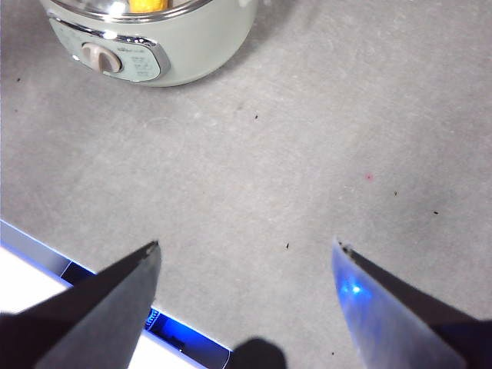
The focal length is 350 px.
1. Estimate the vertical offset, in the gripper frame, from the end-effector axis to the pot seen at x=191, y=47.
7.3 centimeters up
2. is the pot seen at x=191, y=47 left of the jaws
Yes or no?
yes
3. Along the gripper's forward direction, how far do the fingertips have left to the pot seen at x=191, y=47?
28.4 centimeters
